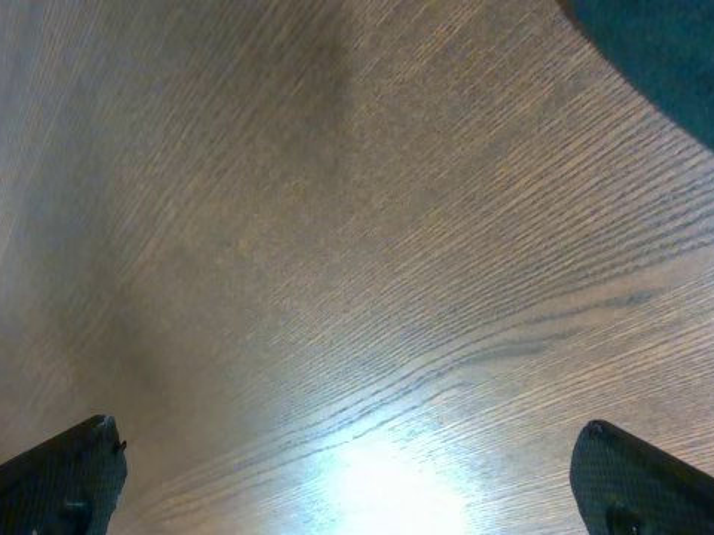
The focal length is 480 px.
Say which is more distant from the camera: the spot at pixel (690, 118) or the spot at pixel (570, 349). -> The spot at pixel (570, 349)
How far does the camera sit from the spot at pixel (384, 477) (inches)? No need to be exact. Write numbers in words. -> Twelve inches
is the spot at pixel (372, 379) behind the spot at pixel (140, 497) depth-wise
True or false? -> False
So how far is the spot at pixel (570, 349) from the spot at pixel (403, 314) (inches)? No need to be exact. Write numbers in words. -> Three inches
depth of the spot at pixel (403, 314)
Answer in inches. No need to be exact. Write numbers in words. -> Ten inches
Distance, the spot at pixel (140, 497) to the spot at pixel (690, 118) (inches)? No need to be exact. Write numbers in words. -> Twenty-one inches
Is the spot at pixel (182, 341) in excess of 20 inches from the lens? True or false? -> False
